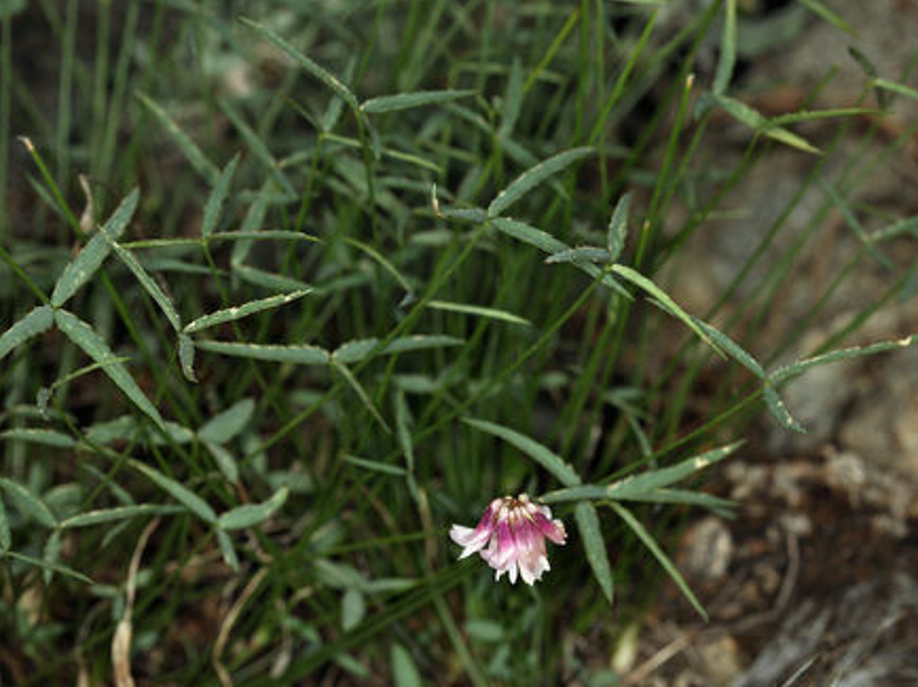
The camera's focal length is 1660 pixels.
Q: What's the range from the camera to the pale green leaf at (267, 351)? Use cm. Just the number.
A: 31.9
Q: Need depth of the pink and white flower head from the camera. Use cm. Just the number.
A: 30.8
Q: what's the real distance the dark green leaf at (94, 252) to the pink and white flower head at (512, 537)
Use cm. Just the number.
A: 9.3
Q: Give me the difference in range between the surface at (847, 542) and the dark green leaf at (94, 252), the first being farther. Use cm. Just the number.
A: 12.3
